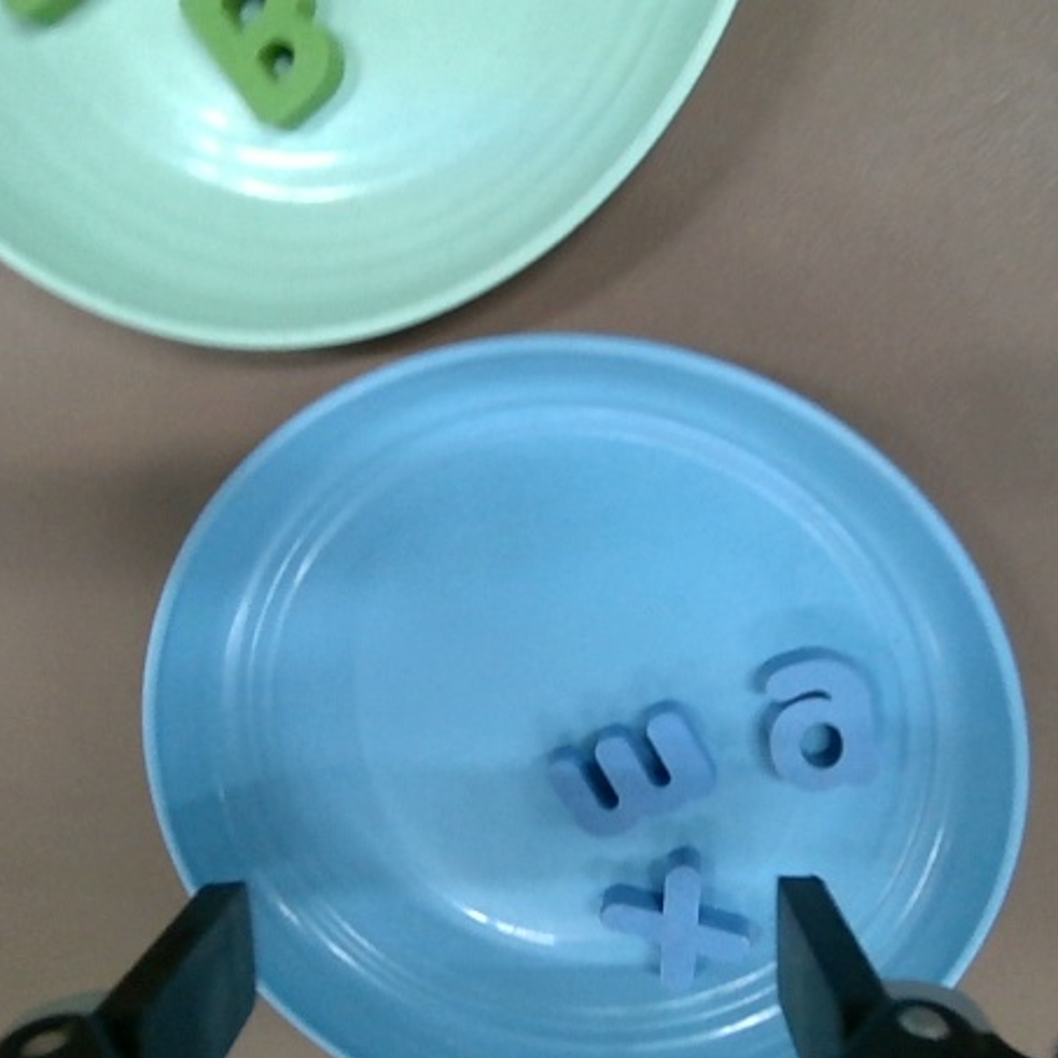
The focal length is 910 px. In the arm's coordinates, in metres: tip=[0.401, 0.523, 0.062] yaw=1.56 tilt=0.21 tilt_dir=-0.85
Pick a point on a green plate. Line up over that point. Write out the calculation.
Green plate: at (87, 141)
Going straight down, the gripper lands at: (568, 746)
Offset right in the image ≈ -0.104 m
Offset up in the image ≈ 0.141 m
Image right, in the arm's axes = (cos(yaw), sin(yaw)) = (cos(1.56), sin(1.56)) = (0.011, 1.000)
Image up, in the arm's axes = (-sin(yaw), cos(yaw)) = (-1.000, 0.011)
Move = offset right × image right + offset up × image up = -0.104 × (0.011, 1.000) + 0.141 × (-1.000, 0.011) = (-0.142, -0.102) m
Goal = tip + move = (0.401, 0.523) + (-0.142, -0.102) = (0.259, 0.421) m
Length of the move = √((-0.142)² + (-0.102)²) = 0.175 m
Already lined up (within 0.02 m)? 0.175 ≥ 0.02, so no
